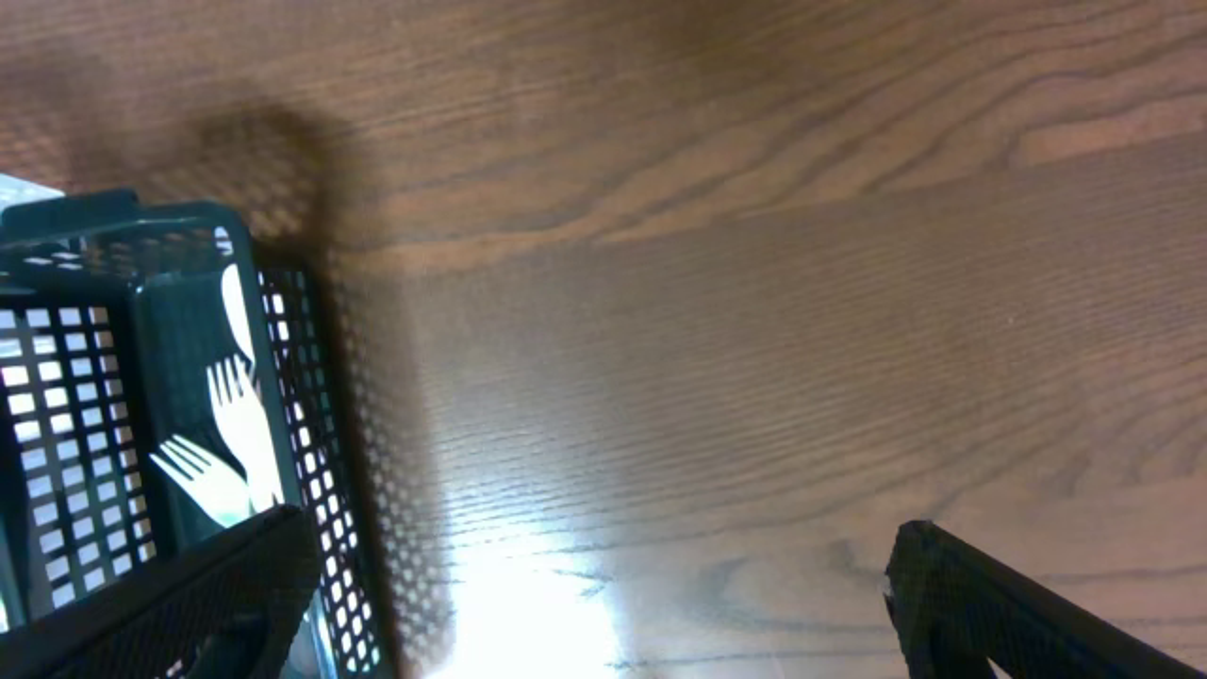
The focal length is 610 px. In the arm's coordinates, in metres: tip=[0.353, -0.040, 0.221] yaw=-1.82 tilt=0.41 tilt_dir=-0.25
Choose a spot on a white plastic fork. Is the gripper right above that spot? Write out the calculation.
White plastic fork: pixel (202, 474)
Where the gripper would land: (600, 393)
Offset right in the picture ≈ -0.207 m
Offset up in the picture ≈ -0.042 m
Picture right, in the arm's axes = (cos(yaw), sin(yaw)) = (cos(-1.82), sin(-1.82)) = (-0.247, -0.969)
Picture up, in the arm's axes = (-sin(yaw), cos(yaw)) = (0.969, -0.247)
Move = offset right × picture right + offset up × picture up = -0.207 × (-0.247, -0.969) + (-0.042) × (0.969, -0.247) = (0.010, 0.211) m
New position = tip + move = (0.353, -0.040) + (0.010, 0.211) = (0.363, 0.171) m
Distance to move = √(0.010² + 0.211²) = 0.211 m
Lined up (within 0.02 m)? 0.211 ≥ 0.02, so no
